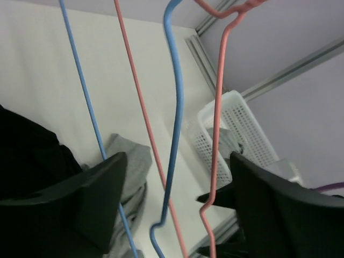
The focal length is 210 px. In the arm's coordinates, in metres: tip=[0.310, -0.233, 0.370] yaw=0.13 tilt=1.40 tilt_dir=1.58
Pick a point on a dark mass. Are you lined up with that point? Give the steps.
Dark mass: pixel (27, 162)
Spot straight below the gripper: (72, 208)
Error right in the image ≈ -0.095 m
Error up in the image ≈ 0.052 m
Image right, in the arm's axes = (cos(yaw), sin(yaw)) = (cos(0.13), sin(0.13)) = (0.992, 0.130)
Image up, in the arm's axes = (-sin(yaw), cos(yaw)) = (-0.130, 0.992)
Move = error right · image right + error up · image up = -0.095 · (0.992, 0.130) + 0.052 · (-0.130, 0.992) = (-0.101, 0.039) m
Goal = tip + move = (0.310, -0.233) + (-0.101, 0.039) = (0.209, -0.194) m
Length of the move = √((-0.101)² + 0.039²) = 0.108 m
Lined up (within 0.02 m)? 0.108 ≥ 0.02, so no
